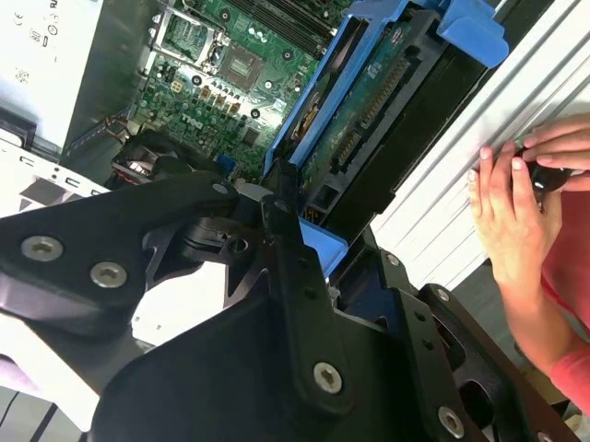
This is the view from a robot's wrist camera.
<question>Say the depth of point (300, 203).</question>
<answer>132 mm.</answer>
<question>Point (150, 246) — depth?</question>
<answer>91 mm.</answer>
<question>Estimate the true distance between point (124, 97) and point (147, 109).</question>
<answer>35 mm.</answer>
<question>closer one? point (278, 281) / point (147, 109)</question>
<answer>Point (278, 281).</answer>
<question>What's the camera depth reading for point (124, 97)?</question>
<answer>396 mm.</answer>
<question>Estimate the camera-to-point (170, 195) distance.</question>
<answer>95 mm.</answer>
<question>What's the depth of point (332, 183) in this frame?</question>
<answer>123 mm.</answer>
